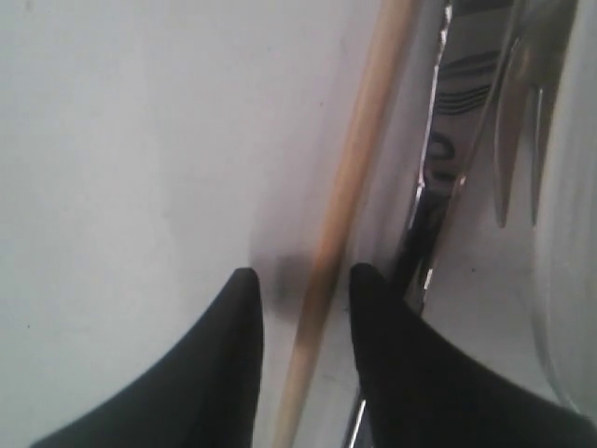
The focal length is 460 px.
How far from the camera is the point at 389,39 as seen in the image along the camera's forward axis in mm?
110

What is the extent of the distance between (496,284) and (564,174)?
33 millimetres

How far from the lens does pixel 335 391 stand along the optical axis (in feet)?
0.442

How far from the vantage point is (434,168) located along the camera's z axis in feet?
0.380

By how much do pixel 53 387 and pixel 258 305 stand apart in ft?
0.251

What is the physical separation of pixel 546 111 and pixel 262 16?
0.071 metres

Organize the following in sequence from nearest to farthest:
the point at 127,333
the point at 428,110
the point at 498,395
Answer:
the point at 498,395 → the point at 428,110 → the point at 127,333

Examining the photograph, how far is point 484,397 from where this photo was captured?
66mm

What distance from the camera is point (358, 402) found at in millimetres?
98

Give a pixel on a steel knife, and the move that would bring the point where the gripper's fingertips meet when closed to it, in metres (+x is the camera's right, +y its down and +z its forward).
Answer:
[438,159], offset (0.034, -0.045, -0.005)

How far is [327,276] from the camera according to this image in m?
0.126

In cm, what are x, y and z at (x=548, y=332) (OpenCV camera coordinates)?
(6.6, 3.4, 12.2)

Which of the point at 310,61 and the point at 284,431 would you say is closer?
the point at 310,61

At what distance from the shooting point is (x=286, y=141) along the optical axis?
0.118 metres

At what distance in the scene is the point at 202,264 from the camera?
0.420ft

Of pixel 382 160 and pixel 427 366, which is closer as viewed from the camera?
pixel 427 366

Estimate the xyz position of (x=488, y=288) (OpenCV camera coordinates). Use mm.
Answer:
(51, 22, 123)

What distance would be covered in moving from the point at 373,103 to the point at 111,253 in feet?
0.269
